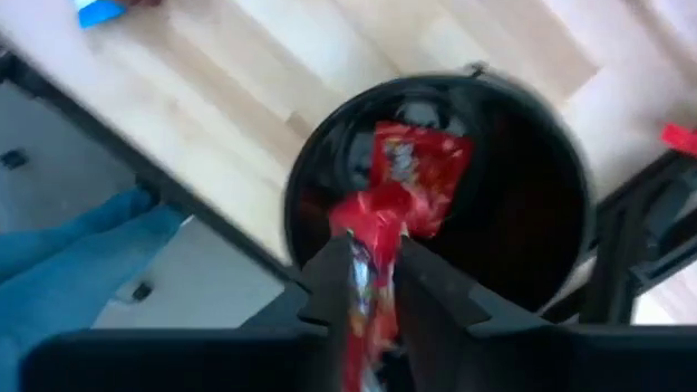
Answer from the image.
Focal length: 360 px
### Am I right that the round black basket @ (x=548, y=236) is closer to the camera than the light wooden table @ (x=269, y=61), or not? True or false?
True

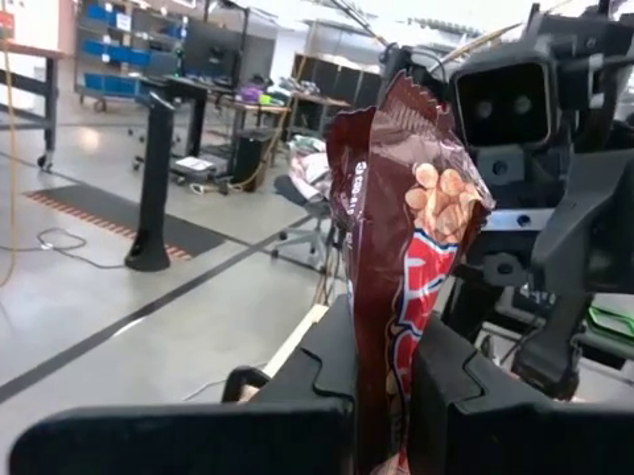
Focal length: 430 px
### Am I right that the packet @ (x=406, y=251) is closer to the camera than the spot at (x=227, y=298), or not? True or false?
True

